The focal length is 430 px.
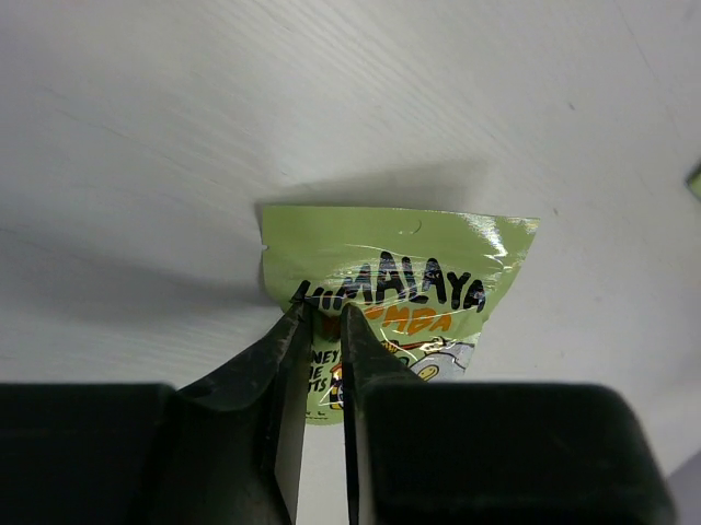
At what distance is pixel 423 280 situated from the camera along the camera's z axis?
14.9cm

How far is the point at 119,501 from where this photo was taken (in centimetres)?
3.1

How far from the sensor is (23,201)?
0.10 m

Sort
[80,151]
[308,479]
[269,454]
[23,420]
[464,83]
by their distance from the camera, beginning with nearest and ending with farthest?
[23,420], [269,454], [80,151], [464,83], [308,479]

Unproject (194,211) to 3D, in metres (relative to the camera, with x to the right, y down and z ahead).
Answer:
(-0.042, -0.016, 0.121)

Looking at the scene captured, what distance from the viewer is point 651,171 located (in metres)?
0.20

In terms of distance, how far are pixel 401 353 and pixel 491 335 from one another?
0.263 feet

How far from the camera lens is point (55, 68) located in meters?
0.09

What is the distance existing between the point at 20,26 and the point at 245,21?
4.5 centimetres

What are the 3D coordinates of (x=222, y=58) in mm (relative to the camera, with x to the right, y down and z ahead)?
(-29, -50, 103)

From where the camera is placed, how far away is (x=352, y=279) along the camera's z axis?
0.474ft

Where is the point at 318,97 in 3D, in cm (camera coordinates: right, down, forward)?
(-0.7, -4.6, 11.7)

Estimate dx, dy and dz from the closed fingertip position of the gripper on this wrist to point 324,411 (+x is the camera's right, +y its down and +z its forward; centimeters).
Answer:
(-0.2, 4.1, 2.2)

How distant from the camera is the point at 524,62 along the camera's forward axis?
5.37 inches

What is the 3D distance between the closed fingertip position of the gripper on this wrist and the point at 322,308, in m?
0.003

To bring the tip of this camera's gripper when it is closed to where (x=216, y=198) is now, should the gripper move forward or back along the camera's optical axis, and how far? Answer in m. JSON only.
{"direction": "back", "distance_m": 0.028}

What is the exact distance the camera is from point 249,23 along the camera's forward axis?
101 millimetres

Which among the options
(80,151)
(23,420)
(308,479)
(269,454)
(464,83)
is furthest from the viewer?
(308,479)

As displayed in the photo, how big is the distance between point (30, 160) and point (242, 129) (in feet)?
0.16

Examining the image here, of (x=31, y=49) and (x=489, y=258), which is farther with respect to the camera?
(x=489, y=258)

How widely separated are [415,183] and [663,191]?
14.7 cm

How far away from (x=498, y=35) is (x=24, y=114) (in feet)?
0.42

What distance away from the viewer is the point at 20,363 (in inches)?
4.95

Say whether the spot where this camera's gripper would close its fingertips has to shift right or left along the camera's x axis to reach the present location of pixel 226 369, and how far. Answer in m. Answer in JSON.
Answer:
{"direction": "left", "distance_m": 0.019}

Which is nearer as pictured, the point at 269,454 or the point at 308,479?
the point at 269,454

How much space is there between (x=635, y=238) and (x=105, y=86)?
246 millimetres

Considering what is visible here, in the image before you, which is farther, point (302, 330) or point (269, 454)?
point (302, 330)
